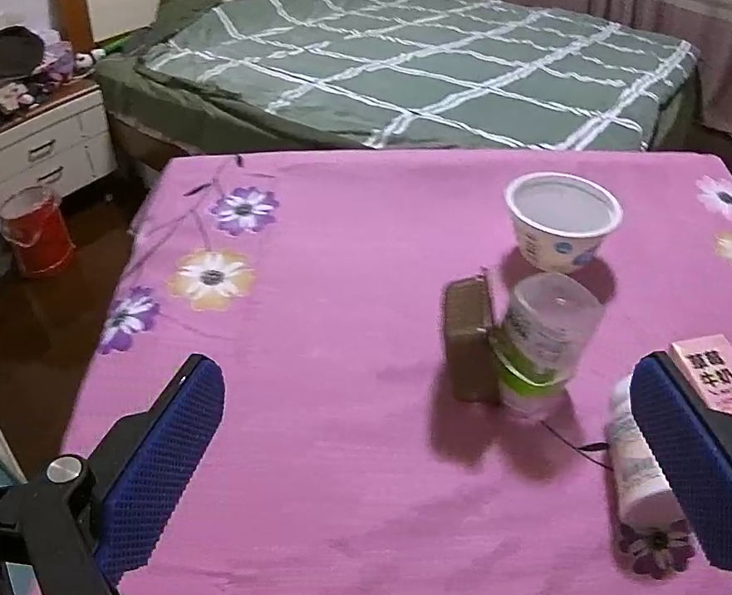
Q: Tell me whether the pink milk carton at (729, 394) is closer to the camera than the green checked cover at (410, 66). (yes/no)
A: Yes.
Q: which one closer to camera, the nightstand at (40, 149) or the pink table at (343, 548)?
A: The pink table.
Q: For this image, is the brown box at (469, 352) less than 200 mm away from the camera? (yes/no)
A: No.
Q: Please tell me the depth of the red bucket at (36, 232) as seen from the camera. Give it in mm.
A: 1459 mm.
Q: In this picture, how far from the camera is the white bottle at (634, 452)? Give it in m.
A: 0.232 m.
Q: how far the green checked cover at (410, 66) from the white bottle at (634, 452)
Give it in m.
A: 1.372 m.
